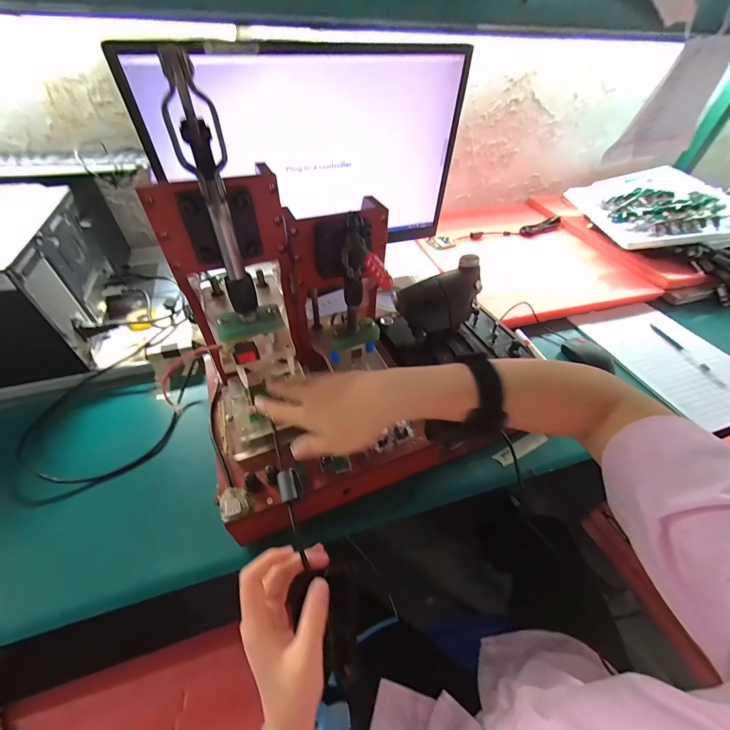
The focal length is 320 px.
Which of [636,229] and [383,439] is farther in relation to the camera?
[636,229]

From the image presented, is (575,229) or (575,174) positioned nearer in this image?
(575,229)

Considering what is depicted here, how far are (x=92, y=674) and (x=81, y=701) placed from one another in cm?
2.7

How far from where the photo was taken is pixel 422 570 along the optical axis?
95.3cm

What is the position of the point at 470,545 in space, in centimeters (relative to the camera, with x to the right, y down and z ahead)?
(29.7, 50.9, 90.3)

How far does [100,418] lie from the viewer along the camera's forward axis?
0.47m

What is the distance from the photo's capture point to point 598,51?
69.9 cm

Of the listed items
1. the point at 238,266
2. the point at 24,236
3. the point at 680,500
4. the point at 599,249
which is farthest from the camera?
the point at 599,249

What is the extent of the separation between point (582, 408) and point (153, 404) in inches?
21.81

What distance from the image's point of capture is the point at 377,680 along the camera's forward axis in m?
0.44

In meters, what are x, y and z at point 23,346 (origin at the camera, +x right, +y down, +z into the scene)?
(-0.536, -0.029, 0.504)

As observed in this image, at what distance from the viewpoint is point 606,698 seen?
204 millimetres

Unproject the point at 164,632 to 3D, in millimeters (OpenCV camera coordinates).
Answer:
(-302, 403, 483)

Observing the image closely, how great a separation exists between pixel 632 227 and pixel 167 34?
0.99 meters

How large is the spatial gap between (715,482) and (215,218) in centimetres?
38.3

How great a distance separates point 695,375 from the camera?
54.5cm

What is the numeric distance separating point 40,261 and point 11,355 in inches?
6.90

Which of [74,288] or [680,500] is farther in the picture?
[74,288]

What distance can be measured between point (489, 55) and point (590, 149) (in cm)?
37.6

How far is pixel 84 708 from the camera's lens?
1.402ft

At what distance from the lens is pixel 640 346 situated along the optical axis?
23.51 inches

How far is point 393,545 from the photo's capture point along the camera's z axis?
1.00 m

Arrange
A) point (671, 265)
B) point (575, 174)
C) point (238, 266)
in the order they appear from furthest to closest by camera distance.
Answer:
1. point (575, 174)
2. point (671, 265)
3. point (238, 266)
